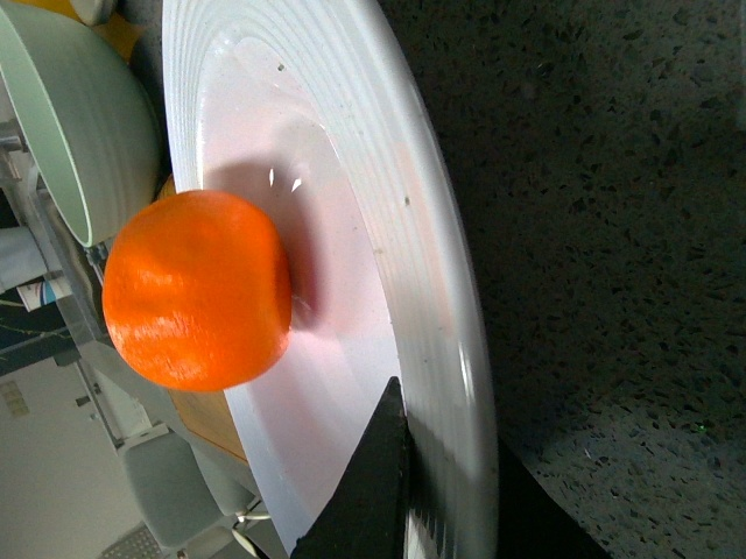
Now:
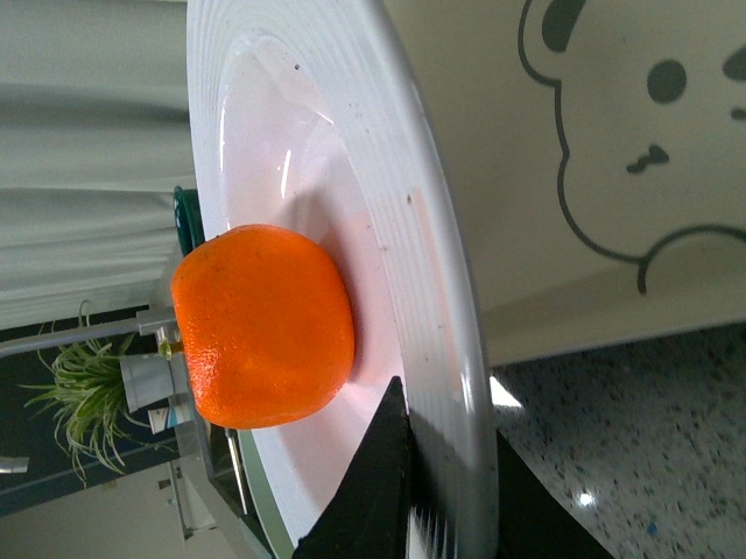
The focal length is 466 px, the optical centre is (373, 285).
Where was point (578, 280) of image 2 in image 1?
out of view
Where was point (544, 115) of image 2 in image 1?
out of view
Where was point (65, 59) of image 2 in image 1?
out of view
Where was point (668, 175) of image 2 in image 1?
out of view
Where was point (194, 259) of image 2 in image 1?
moved
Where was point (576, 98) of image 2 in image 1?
out of view
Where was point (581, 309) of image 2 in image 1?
out of view
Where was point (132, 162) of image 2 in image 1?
out of view
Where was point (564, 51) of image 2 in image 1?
out of view
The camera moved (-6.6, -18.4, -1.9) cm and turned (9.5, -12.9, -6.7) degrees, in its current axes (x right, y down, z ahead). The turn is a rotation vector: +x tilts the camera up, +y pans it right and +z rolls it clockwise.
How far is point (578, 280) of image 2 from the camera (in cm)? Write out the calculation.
Same point in image 1: out of view, so can't triangulate
Depth by eye ≈ 14.4 cm
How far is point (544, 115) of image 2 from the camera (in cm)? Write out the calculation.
Same point in image 1: out of view, so can't triangulate
Depth by eye ≈ 14.3 cm
